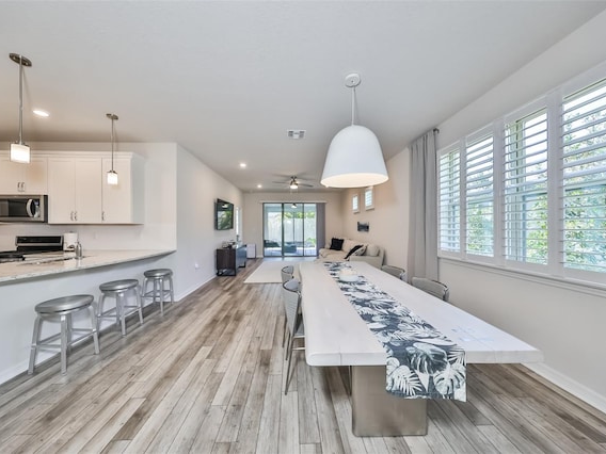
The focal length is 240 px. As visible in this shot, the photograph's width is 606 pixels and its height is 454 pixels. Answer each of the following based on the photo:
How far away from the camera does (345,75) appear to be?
2.17 metres

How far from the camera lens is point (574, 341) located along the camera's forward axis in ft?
5.95

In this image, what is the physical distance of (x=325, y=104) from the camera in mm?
2683

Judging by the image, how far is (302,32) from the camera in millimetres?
1690

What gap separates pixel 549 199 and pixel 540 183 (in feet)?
0.54

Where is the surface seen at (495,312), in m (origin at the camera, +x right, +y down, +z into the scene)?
(1.90, 0.85, 2.43)

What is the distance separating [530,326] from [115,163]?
523 centimetres

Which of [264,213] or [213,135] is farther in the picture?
[264,213]

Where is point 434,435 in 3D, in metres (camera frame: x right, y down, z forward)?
(0.78, 1.25, 1.46)

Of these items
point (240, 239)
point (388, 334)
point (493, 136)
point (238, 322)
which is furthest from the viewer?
point (240, 239)

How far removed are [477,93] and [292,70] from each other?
1.95 meters

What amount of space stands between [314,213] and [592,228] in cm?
791

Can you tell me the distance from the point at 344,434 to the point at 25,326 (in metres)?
2.77

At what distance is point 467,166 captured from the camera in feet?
9.22

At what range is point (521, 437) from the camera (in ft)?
4.76

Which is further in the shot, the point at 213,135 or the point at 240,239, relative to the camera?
the point at 240,239

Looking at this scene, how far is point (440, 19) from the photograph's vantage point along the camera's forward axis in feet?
5.29

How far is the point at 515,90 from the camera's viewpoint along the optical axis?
2245mm

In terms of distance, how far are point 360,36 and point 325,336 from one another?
2003mm

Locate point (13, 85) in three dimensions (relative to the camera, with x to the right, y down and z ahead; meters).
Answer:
(-2.79, -1.35, 2.24)

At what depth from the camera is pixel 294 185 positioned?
6399 millimetres

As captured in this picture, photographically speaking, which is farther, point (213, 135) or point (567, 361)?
point (213, 135)

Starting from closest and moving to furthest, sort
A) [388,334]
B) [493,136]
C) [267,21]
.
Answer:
[388,334] < [267,21] < [493,136]
